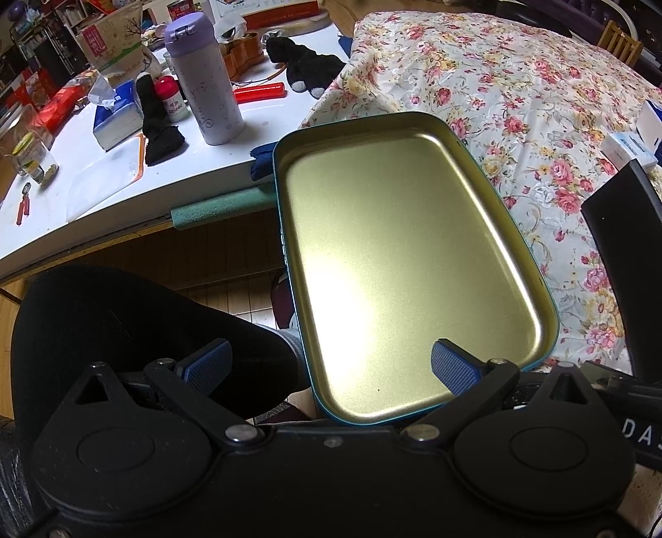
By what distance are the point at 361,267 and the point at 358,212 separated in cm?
5.9

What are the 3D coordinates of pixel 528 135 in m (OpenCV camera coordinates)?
(0.194, -0.134, 0.242)

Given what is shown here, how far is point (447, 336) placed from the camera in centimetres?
23.0

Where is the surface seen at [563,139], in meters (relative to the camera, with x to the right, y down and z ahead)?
(0.234, -0.133, 0.229)

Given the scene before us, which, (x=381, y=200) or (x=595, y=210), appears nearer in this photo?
(x=595, y=210)

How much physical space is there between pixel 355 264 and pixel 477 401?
0.202 m

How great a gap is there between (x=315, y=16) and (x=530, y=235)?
2.228 ft

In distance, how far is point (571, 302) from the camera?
0.193 meters

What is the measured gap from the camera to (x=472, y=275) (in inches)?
9.87

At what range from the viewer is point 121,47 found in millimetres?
397

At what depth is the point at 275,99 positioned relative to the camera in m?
0.415

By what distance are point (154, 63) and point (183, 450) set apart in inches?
30.47

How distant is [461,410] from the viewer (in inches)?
2.58

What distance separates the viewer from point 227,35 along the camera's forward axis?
1.317ft

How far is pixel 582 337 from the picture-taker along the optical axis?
181 mm

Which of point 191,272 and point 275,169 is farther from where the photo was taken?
point 191,272

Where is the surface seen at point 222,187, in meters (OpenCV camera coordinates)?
(-0.147, -0.109, 0.379)

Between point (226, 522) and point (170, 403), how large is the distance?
0.043 meters

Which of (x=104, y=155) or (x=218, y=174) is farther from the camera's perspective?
(x=104, y=155)

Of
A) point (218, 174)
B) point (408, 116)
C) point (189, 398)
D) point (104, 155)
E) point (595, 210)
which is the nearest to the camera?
point (189, 398)

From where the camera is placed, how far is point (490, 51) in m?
0.323

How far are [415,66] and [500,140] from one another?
0.179m

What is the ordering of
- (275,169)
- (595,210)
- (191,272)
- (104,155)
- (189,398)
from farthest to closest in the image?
1. (191,272)
2. (104,155)
3. (275,169)
4. (595,210)
5. (189,398)
